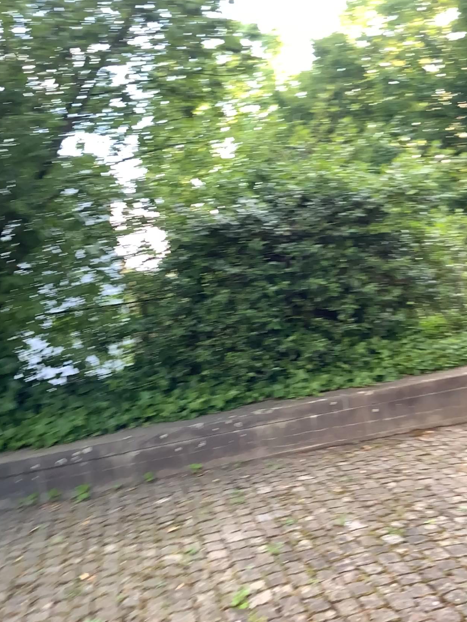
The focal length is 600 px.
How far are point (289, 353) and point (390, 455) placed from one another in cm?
115

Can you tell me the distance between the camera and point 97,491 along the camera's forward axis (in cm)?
412

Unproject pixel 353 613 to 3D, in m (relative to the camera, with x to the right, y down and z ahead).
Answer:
(0.46, 1.16, 2.28)

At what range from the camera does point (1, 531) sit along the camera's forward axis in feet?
11.9

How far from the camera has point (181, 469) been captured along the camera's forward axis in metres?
4.34

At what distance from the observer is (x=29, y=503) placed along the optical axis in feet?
13.2

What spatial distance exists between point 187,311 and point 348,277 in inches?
52.2

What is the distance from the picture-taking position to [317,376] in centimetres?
492

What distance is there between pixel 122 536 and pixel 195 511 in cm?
46

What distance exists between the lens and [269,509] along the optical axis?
3.46 meters

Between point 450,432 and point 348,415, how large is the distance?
75 cm

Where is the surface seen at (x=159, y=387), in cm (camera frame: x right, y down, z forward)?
(-59, 61, 477)

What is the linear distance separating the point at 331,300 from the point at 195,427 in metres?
1.48

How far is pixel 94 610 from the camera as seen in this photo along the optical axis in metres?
2.61

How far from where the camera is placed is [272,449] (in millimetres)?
4438

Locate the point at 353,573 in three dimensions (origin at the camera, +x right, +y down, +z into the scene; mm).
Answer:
(521, 1135, 2570)

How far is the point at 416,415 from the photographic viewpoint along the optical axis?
15.2 feet
